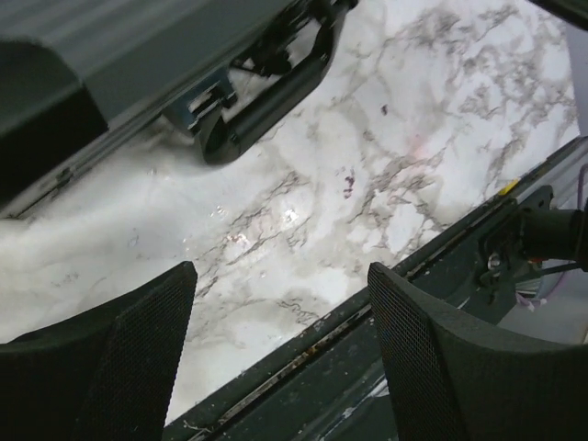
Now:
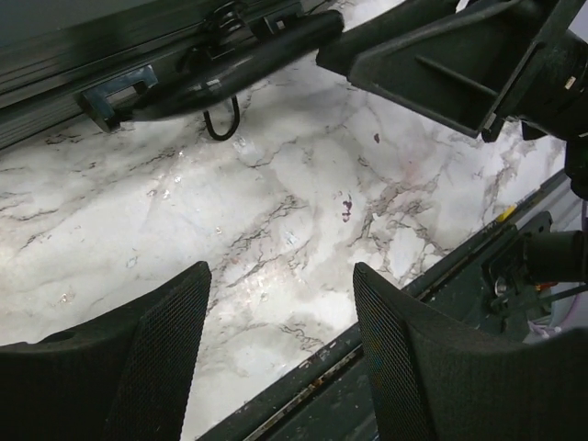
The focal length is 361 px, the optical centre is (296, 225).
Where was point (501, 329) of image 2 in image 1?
[489, 301]
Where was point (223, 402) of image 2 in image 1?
[222, 372]
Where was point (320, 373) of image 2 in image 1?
[313, 342]
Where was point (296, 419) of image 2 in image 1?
[289, 385]
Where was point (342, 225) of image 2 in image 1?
[343, 202]
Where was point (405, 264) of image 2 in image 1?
[403, 239]
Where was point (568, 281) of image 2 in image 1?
[560, 259]
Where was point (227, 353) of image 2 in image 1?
[226, 327]
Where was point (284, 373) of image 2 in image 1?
[280, 344]
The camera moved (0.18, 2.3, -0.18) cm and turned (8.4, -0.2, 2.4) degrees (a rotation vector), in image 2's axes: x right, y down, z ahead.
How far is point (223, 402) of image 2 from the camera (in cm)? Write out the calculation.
Match in image 1: (222, 372)
Lens distortion: small
With the camera's turn undone = (222, 372) rotated by (-8.4, 0.2, -2.4) degrees = (226, 441)
Shift in y = 441 - 402 = 39 px
Pixels from centre = 441 - 225 = 216 px
Depth = (focal length * move down - pixels from centre * move ahead) / shift = (361 * 2.3 - 216 * (-0.18)) / 39 = (830.3 - (-38.88)) / 39 = 869.18 / 39 = 22.3 cm
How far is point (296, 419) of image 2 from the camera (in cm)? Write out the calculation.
Match in image 1: (289, 385)
Lens distortion: small
With the camera's turn undone = (289, 385) rotated by (-8.4, 0.2, -2.4) degrees = (298, 453)
Shift in y = 453 - 419 = 34 px
Pixels from centre = 453 - 225 = 228 px
Depth = (focal length * move down - pixels from centre * move ahead) / shift = (361 * 2.3 - 228 * (-0.18)) / 34 = (830.3 - (-41.04)) / 34 = 871.34 / 34 = 25.6 cm
